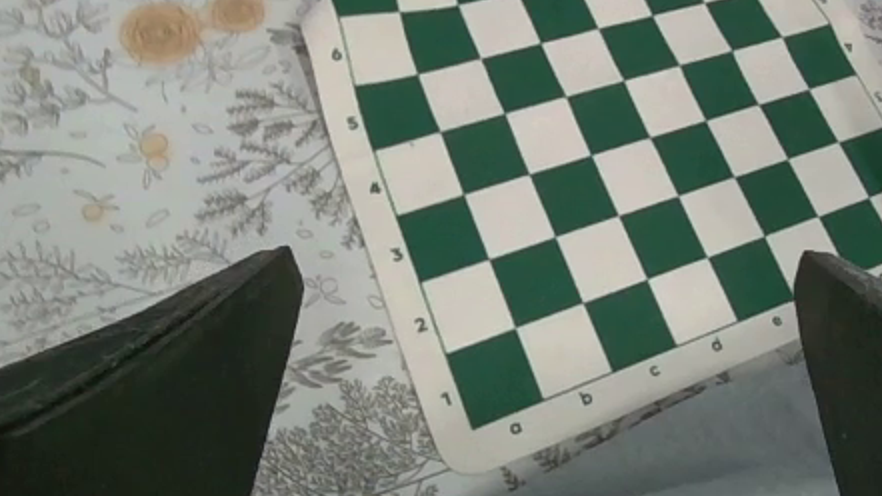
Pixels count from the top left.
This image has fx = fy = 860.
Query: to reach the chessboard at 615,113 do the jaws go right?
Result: yes
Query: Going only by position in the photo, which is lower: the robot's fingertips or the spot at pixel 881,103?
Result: the robot's fingertips
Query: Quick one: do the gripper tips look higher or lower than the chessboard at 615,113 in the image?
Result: lower
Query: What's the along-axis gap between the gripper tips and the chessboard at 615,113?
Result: 0.251 m
